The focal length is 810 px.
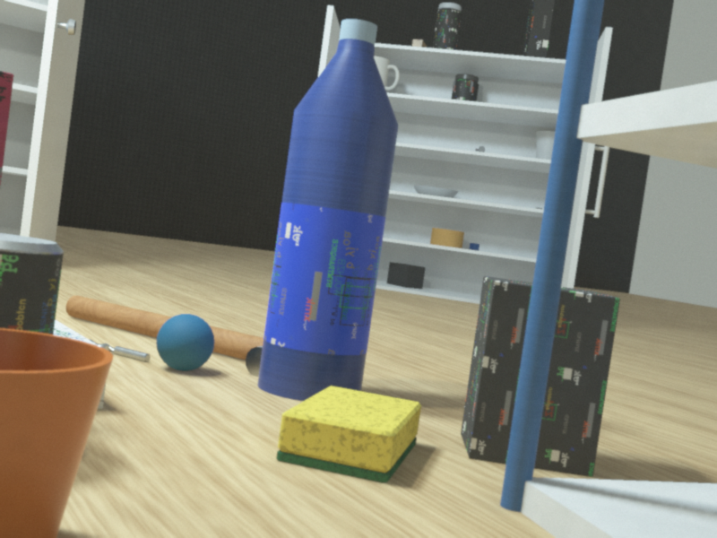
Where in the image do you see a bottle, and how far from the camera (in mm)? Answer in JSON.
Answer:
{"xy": [331, 226], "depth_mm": 636}

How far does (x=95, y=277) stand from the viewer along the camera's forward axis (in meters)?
1.416

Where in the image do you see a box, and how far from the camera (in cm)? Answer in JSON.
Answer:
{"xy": [565, 377], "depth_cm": 53.0}

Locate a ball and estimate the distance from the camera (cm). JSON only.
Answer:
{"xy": [185, 342], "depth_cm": 67.3}

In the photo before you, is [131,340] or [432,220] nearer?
[131,340]

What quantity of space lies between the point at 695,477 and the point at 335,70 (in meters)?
0.410

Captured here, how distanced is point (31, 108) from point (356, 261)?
1.482 meters

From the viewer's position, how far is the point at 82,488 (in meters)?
0.383

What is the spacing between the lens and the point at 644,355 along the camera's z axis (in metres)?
1.390

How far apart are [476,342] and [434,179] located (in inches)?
74.01

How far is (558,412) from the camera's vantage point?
0.531 metres

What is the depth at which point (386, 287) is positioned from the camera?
2.213 meters

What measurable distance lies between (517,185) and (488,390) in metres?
1.914

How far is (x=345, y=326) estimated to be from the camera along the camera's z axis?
0.646 metres

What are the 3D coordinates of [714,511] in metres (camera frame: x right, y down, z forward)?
(0.190, 0.129, 0.430)

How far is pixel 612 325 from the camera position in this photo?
528mm

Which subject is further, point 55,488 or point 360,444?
point 360,444

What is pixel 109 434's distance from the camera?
47.7cm

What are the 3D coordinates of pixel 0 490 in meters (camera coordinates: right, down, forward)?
(-0.122, 0.075, 0.274)

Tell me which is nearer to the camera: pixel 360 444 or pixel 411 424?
pixel 360 444
